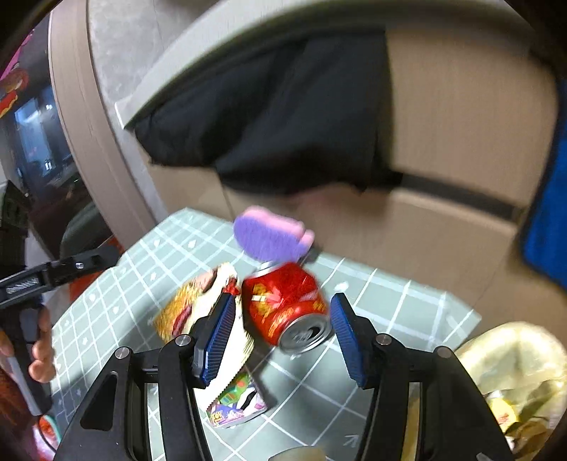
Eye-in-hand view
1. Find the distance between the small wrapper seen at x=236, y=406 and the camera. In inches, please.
roughly 6 in
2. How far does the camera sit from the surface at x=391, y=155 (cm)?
roughly 17 cm
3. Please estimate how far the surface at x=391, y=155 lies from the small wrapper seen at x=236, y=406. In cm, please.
roughly 26 cm
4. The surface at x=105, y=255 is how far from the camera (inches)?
roughly 5 in
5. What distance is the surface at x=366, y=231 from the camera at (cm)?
roughly 24 cm
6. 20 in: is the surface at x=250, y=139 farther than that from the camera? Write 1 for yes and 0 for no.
0
